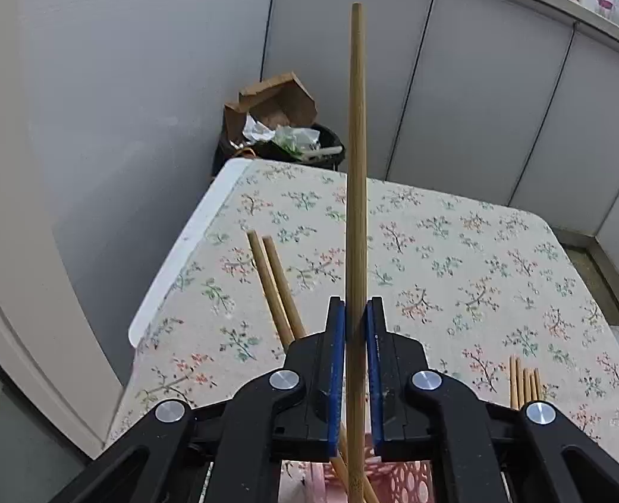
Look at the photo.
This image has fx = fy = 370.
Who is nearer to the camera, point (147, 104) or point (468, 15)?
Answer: Point (147, 104)
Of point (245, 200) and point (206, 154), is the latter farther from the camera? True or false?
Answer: True
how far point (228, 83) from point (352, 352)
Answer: About 0.735 meters
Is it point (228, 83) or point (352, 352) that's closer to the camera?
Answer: Point (352, 352)
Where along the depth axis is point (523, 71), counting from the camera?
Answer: About 0.757 meters
